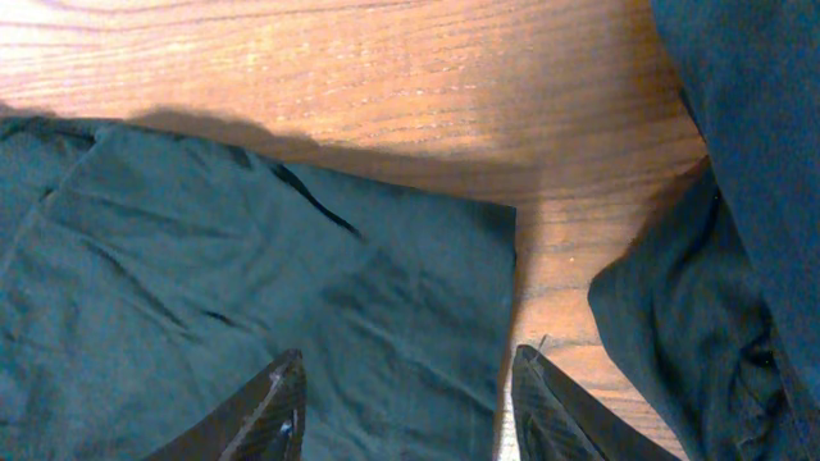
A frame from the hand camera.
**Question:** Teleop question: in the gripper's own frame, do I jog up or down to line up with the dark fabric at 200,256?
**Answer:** You'd move down.

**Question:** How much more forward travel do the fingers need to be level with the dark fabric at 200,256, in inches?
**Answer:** 5.2 inches forward.

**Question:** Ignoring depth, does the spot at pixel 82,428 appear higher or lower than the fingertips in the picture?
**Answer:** The spot at pixel 82,428 is lower in the picture.

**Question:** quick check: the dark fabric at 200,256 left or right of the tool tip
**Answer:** Left, no doubt.

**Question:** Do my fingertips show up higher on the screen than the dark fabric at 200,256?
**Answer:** No.

